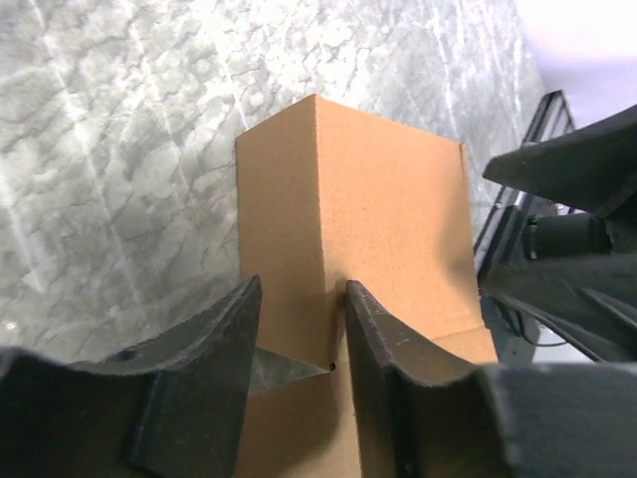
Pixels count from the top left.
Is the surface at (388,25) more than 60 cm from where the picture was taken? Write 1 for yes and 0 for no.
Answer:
0
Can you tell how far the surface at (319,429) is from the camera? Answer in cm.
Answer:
13.4 cm
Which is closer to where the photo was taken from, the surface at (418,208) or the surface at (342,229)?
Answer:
the surface at (342,229)
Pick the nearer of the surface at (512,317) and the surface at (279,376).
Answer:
the surface at (279,376)
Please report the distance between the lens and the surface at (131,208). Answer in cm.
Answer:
15.6 cm
